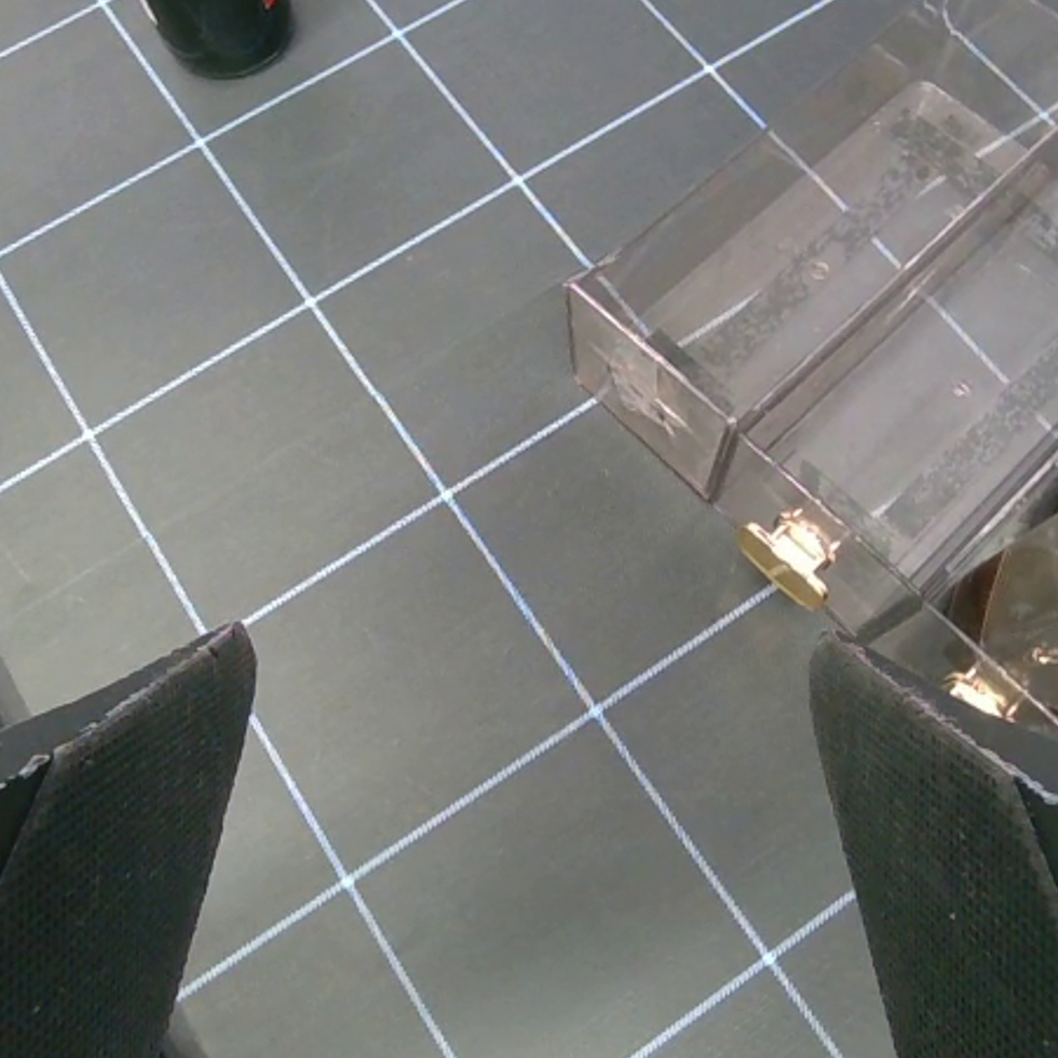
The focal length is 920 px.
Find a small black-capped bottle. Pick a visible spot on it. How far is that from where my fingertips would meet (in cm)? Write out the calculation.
Where the fingertips would meet: at (528, 654), depth ~ 14.9 cm
Small black-capped bottle: at (226, 29), depth ~ 41.0 cm
Forward = object depth - fingertip depth = 41.0 - 14.9 = 26.1 cm
Right of the fingertips ~ -14.1 cm
Down from the fingertips ~ -25.0 cm
Distance = sqrt(forward**2 + right**2 + down**2) = sqrt(26.1**2 + (-14.1)**2 + (-25.0)**2) = 38.8 cm
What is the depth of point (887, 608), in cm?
31.0
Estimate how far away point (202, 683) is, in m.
0.129
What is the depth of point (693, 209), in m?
0.381
